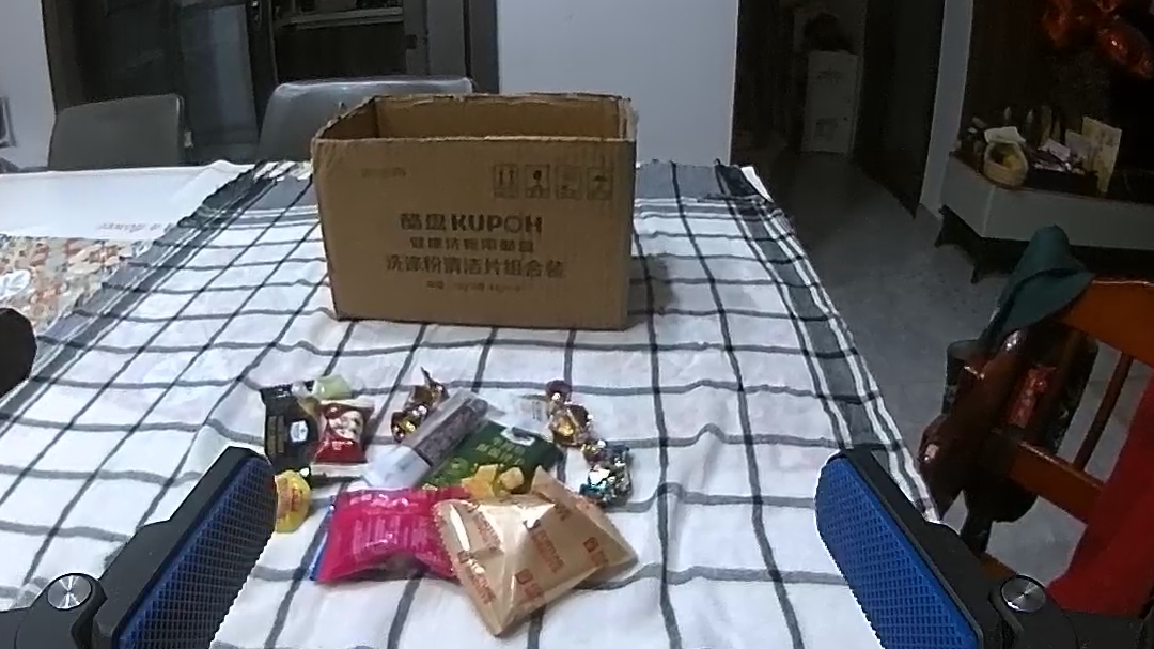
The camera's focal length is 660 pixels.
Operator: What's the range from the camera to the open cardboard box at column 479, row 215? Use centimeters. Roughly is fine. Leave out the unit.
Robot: 46
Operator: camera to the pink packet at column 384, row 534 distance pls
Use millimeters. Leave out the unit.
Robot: 286
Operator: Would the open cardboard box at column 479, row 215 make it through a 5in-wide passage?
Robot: Nope.
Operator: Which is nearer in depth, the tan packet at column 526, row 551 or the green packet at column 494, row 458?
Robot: tan packet
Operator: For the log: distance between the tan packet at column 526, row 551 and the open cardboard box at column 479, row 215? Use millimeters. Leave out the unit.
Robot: 250
